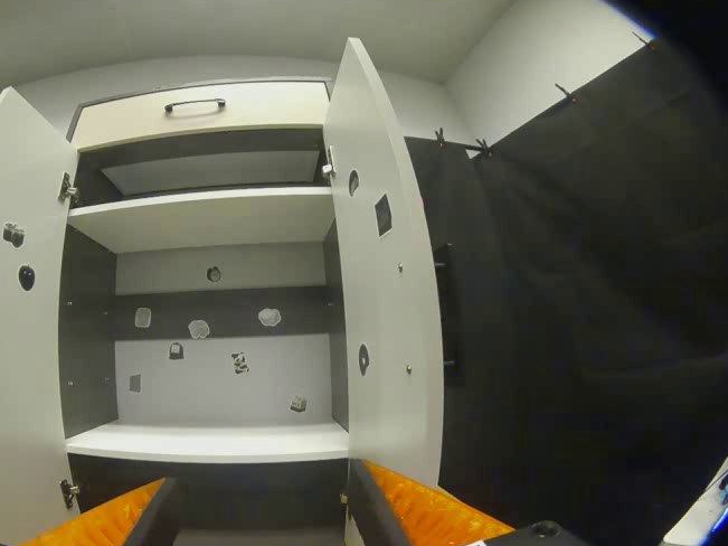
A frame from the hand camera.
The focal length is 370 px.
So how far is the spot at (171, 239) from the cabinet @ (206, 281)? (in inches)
Roughly 5.7 in.
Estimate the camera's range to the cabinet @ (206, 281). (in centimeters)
The depth is 78.0 cm.
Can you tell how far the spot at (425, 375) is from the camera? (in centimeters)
About 28.8 cm.
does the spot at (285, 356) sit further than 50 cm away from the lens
Yes.
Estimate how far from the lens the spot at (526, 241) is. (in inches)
About 46.7 in from the camera.
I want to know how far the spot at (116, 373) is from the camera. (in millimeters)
It's roughly 659 mm from the lens.
